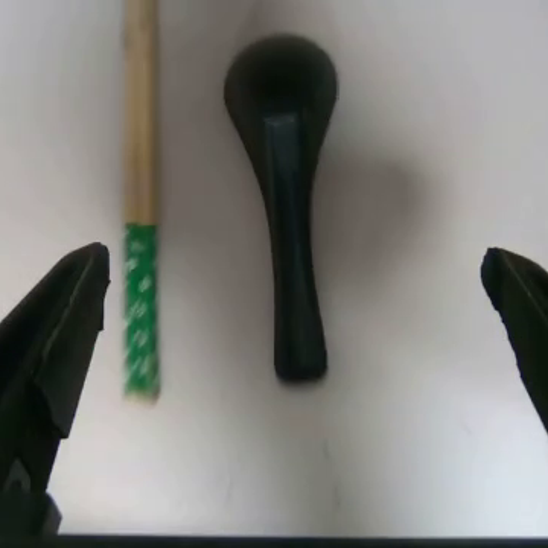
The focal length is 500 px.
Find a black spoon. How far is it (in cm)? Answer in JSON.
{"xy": [289, 181], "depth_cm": 19.3}
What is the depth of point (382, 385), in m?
0.208
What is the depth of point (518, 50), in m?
0.202
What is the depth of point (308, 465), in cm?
21.0
